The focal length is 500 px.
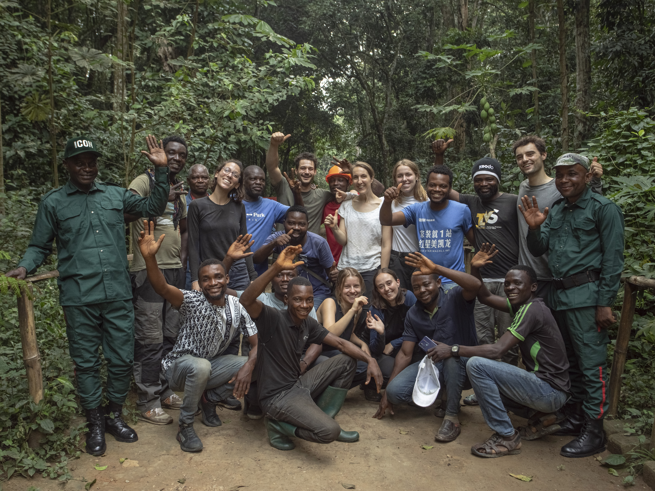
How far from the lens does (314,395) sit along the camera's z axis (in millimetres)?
4183

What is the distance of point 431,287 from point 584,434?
158cm

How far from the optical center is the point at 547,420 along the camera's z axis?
3.95 meters

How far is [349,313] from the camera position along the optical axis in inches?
180

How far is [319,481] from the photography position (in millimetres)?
3469

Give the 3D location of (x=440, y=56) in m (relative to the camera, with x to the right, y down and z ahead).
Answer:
(1.82, -3.04, 8.12)

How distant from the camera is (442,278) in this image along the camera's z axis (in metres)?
4.90

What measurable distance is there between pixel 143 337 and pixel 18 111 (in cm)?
655

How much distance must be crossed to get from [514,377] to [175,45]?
30.4 ft

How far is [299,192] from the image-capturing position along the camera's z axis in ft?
18.1

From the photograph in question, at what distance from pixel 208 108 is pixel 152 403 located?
509 cm

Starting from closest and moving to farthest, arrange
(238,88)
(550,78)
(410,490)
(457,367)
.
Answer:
(410,490) → (457,367) → (238,88) → (550,78)

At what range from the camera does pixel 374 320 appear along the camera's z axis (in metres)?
4.58

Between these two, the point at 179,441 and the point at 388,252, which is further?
the point at 388,252

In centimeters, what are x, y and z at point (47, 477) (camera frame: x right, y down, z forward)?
(-186, 155, 335)

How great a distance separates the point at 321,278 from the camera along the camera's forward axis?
5078 millimetres

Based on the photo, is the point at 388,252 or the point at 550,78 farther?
the point at 550,78

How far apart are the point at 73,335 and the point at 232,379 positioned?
4.03 feet

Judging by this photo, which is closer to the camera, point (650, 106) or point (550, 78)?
point (650, 106)

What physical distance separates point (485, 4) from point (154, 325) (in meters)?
15.3

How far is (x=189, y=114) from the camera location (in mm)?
7801

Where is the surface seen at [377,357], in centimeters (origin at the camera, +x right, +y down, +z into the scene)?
(48, 107, 483)

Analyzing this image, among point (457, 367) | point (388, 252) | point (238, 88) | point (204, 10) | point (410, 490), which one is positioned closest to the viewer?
point (410, 490)
